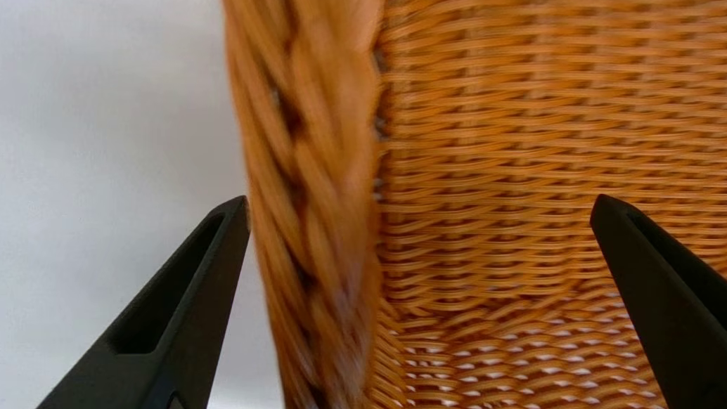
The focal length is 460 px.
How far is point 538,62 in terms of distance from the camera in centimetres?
15.6

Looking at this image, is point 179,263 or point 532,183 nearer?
point 179,263

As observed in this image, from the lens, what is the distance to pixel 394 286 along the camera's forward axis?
17.7 cm

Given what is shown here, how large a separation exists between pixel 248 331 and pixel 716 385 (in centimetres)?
14.0

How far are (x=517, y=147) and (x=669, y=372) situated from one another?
0.10 m

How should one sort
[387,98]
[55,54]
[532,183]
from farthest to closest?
[532,183], [387,98], [55,54]

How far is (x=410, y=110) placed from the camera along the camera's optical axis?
0.15 m

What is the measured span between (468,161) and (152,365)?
12.3 centimetres

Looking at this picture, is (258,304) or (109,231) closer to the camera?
(109,231)

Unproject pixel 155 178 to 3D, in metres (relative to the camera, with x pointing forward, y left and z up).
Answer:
(0.140, 0.062, 0.007)

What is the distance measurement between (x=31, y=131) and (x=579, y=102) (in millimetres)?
175

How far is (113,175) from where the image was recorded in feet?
0.45

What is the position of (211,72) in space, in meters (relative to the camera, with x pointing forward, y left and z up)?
(0.133, 0.043, 0.037)

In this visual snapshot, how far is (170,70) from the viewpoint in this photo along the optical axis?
13.1 cm

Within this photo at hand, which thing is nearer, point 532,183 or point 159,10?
point 159,10

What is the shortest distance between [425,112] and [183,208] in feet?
0.27

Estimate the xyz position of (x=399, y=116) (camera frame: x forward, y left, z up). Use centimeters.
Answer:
(15.2, -1.2, 2.9)

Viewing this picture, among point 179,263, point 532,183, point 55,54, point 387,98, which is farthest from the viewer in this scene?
point 532,183

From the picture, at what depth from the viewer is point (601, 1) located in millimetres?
155

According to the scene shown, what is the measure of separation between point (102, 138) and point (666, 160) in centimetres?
21.1

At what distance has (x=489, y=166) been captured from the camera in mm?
166

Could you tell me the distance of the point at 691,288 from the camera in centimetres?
8.5

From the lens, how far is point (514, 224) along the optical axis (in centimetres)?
17.9
